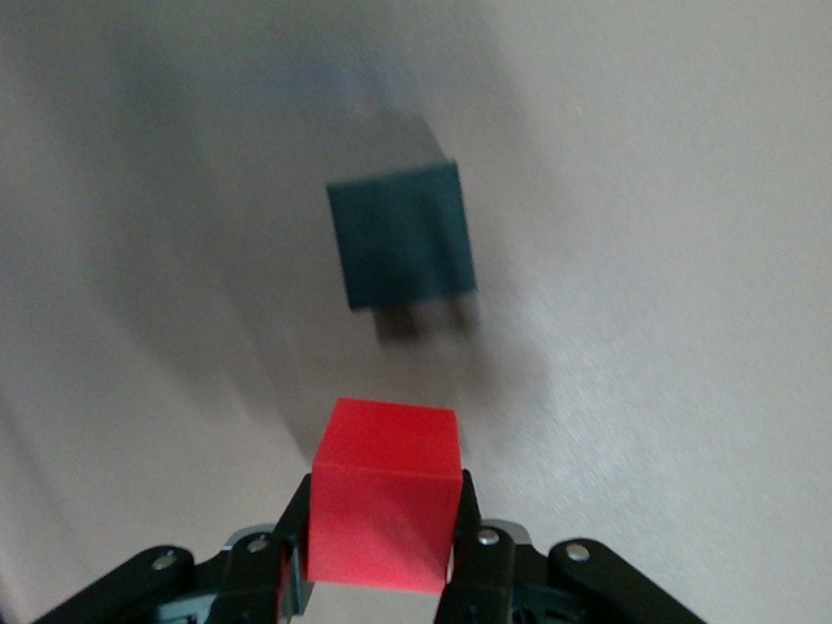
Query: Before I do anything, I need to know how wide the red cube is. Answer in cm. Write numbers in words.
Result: four centimetres
